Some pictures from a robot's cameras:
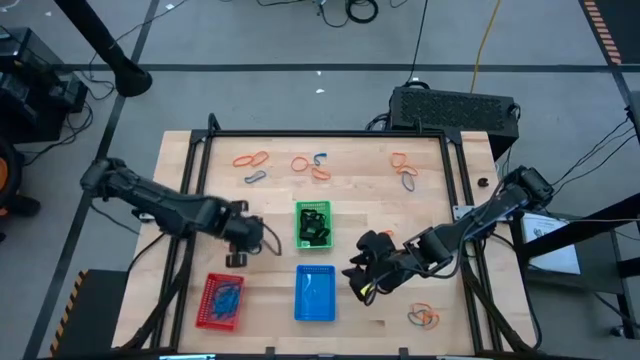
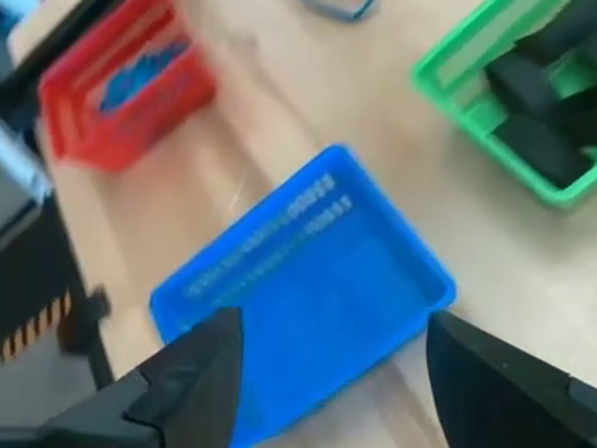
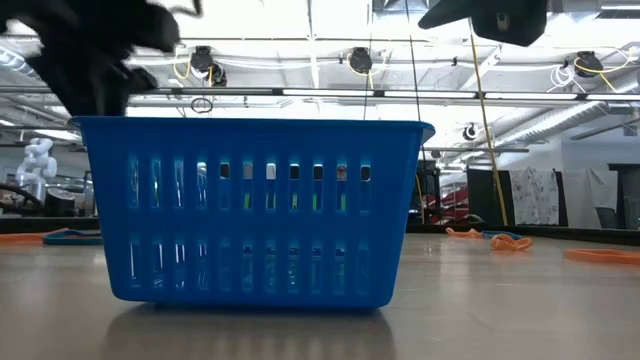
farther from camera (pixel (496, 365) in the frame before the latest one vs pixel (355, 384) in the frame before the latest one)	pixel (355, 384) in the frame before the latest one
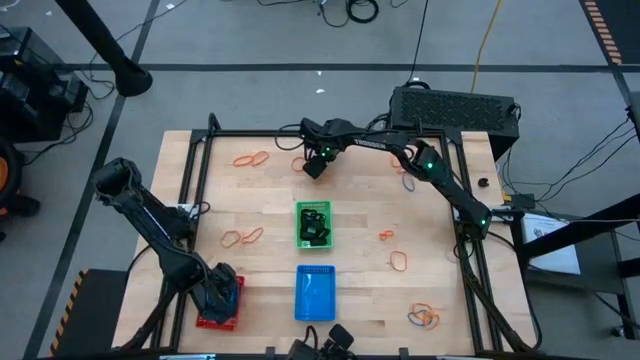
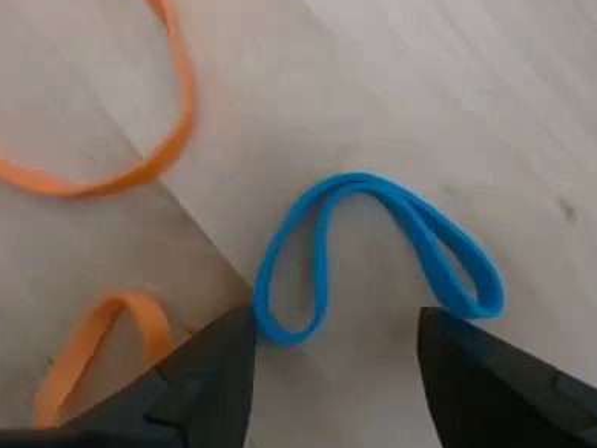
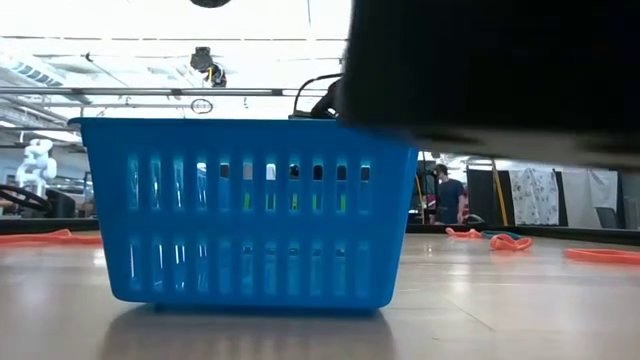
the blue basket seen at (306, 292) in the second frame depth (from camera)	31.9 cm
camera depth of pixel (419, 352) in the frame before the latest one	10.4 cm
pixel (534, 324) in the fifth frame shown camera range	11.2 cm
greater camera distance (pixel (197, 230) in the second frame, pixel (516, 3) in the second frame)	pixel (197, 230) in the second frame
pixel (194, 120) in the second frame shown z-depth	42.8 cm
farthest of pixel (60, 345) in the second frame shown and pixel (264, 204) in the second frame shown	pixel (60, 345) in the second frame shown
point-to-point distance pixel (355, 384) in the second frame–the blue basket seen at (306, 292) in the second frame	6.6 cm
